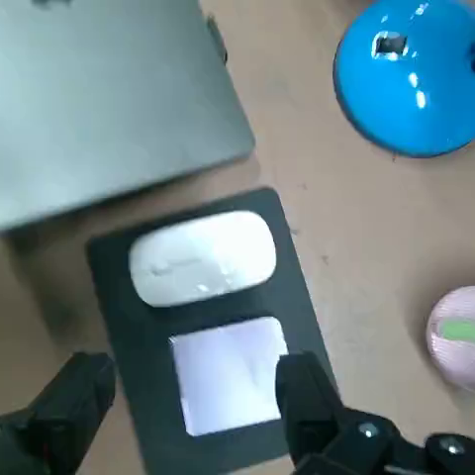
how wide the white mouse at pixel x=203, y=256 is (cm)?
5.9 centimeters
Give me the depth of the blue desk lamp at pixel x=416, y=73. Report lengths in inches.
12.3 inches
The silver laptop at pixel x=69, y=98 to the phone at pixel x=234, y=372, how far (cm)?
22.6 centimeters
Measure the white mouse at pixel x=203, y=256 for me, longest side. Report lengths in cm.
11.2 centimeters
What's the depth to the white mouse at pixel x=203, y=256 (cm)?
28.5 centimeters
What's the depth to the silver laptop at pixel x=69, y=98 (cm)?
25.5 centimeters
